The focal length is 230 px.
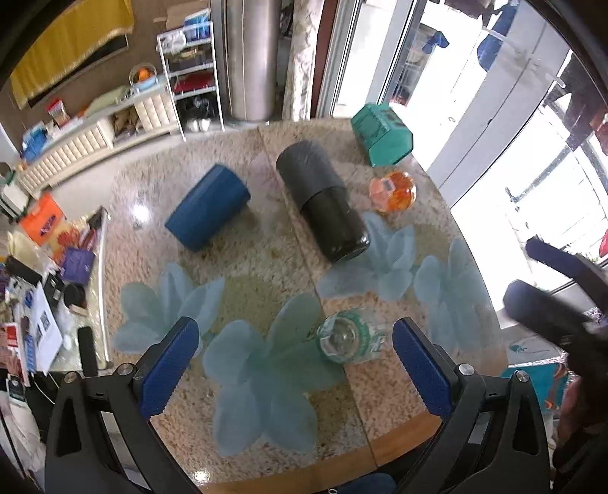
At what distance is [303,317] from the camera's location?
299mm

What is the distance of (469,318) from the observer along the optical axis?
316 millimetres

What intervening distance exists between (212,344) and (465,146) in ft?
2.788

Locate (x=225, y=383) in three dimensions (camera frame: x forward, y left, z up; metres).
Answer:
(0.253, 0.094, -0.166)

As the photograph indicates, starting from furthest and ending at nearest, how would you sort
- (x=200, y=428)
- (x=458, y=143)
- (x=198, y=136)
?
(x=198, y=136)
(x=458, y=143)
(x=200, y=428)

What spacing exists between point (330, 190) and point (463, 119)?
63.2 centimetres

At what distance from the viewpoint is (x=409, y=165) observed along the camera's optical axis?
442 mm

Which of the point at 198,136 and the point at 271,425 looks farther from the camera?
the point at 198,136

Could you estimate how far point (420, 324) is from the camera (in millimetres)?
307

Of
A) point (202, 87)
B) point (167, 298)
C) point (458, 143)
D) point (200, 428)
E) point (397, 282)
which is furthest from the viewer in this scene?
point (202, 87)

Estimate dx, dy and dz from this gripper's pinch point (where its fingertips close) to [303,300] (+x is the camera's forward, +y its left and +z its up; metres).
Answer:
(0.177, -0.006, -0.029)

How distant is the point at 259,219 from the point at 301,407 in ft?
0.902

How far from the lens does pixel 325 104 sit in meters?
1.463

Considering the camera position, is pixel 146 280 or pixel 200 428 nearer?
pixel 200 428

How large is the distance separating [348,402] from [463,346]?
0.715ft

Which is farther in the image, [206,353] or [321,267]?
[321,267]

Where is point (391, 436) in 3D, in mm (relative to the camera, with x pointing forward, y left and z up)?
(236, -131, -261)

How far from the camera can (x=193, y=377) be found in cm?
25.0

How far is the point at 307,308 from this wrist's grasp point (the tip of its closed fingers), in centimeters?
17.8

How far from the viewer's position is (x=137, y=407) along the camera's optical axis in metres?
0.046

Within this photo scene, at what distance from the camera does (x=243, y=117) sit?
145.9 centimetres

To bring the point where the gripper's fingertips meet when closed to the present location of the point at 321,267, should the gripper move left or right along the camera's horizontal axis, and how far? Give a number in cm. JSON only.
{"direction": "right", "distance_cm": 3.1}

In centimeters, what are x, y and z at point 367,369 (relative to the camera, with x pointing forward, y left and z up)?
(27.7, -9.1, -15.6)

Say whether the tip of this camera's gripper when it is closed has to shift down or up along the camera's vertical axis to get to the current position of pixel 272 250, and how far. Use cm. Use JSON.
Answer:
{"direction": "up", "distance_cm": 3.8}

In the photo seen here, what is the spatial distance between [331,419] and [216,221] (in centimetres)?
30.7

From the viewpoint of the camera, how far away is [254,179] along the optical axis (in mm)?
380
